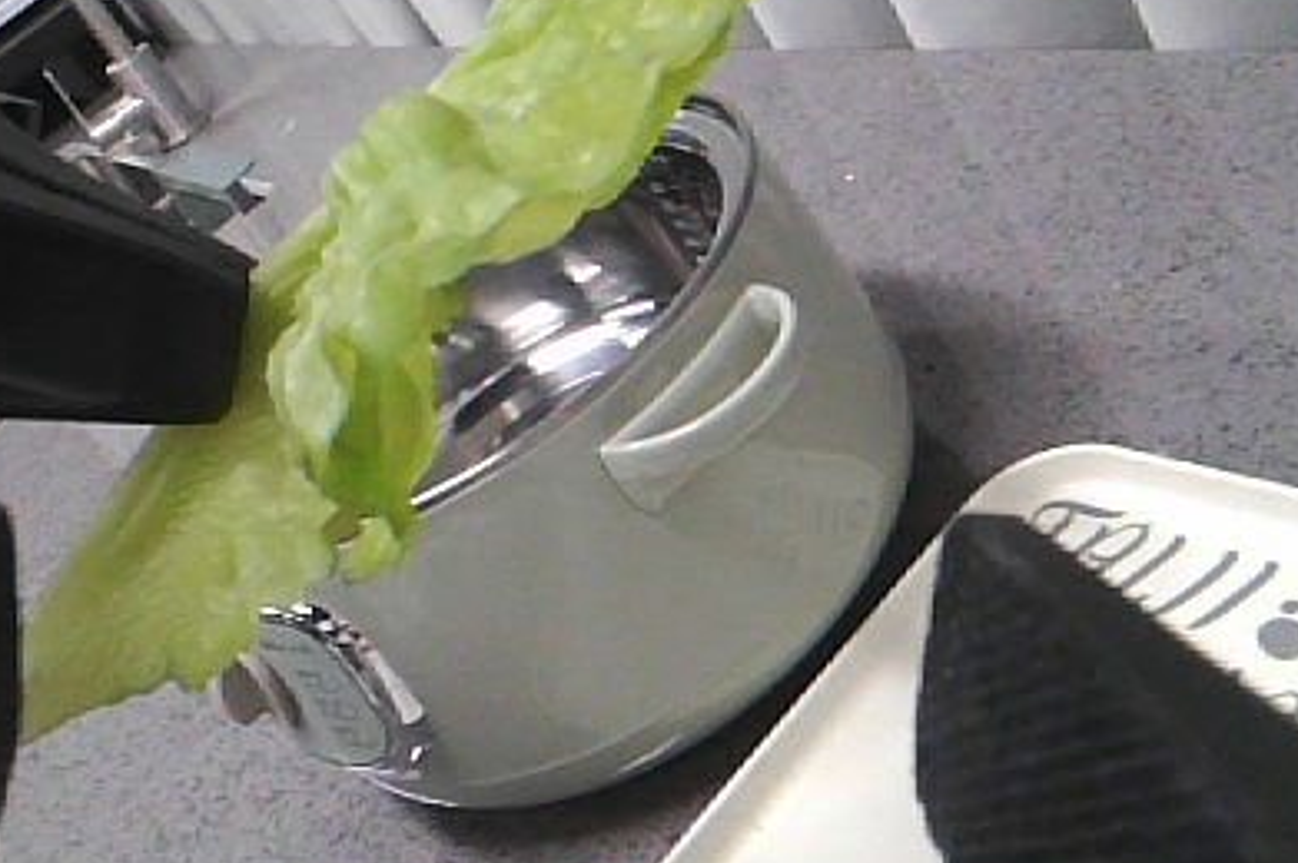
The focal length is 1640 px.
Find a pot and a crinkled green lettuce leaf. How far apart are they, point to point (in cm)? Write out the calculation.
Pot: at (658, 499), depth ≈ 45.5 cm
Crinkled green lettuce leaf: at (479, 167), depth ≈ 17.1 cm
Gap across the image ≈ 9.7 cm
Depth gap = 45.5 - 17.1 = 28.4 cm
Distance = √(gap across the image² + depth gap²) = √(9.7² + 28.4²) = 30.0 cm
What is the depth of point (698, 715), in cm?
48.3
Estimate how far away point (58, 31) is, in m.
1.780
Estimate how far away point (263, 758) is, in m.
0.637
